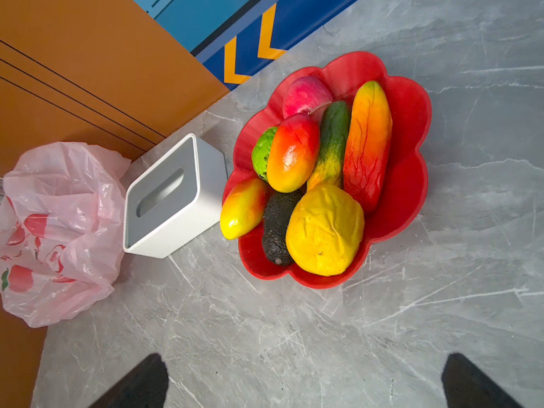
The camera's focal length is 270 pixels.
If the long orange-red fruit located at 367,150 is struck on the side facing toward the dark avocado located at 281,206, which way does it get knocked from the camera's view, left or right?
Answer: right
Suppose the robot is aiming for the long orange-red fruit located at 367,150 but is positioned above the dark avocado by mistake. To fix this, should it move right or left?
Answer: right
